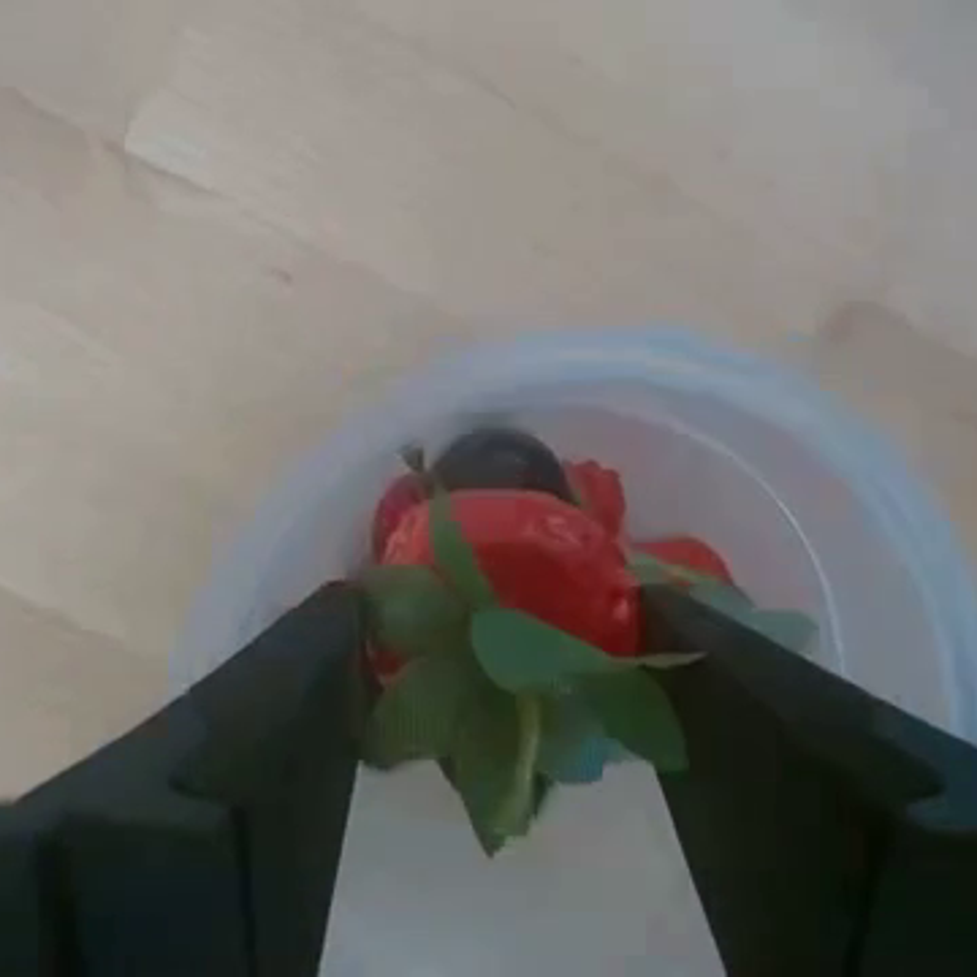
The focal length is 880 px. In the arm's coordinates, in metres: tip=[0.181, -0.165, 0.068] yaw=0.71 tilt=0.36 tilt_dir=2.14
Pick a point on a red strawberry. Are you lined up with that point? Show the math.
Red strawberry: pixel (516, 568)
Going straight down, the gripper lands at: (511, 635)
Error right in the image ≈ -0.001 m
Error up in the image ≈ 0.010 m
Image right, in the arm's axes = (cos(yaw), sin(yaw)) = (cos(0.71), sin(0.71)) = (0.758, 0.652)
Image up, in the arm's axes = (-sin(yaw), cos(yaw)) = (-0.652, 0.758)
Move = error right * image right + error up * image up = -0.001 * (0.758, 0.652) + 0.010 * (-0.652, 0.758) = (-0.007, 0.007) m
Target = tip + move = (0.181, -0.165) + (-0.007, 0.007) = (0.174, -0.158) m
Distance to move = sqrt((-0.007)^2 + 0.007^2) = 0.010 m
Lined up (within 0.02 m)? 0.010 < 0.02, so yes
